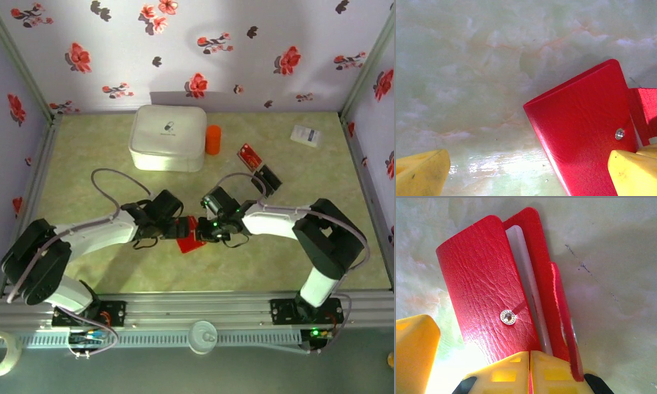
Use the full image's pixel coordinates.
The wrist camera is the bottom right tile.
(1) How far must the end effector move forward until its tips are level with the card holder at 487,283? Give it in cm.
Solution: 1.7 centimetres in the pointing direction.
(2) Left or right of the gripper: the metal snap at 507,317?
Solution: Left for the metal snap at 507,317.
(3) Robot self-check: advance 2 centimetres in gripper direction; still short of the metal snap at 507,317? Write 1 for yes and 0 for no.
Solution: 0
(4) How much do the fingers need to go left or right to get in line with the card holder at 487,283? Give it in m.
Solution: I'd say 0.025 metres left.
